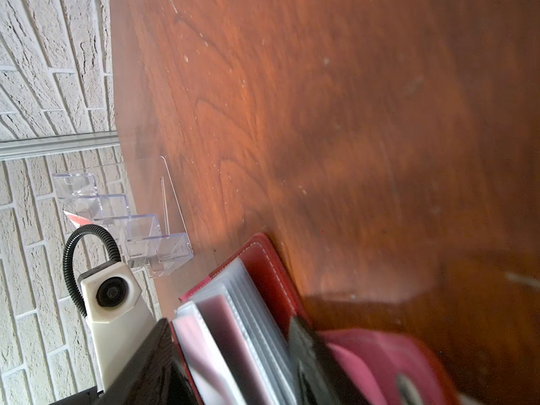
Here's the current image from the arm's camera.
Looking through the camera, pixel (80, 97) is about 48.9 cm away.
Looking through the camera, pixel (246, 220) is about 12.3 cm away.
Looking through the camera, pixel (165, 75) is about 17.5 cm away.
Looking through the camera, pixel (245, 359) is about 9.3 cm away.
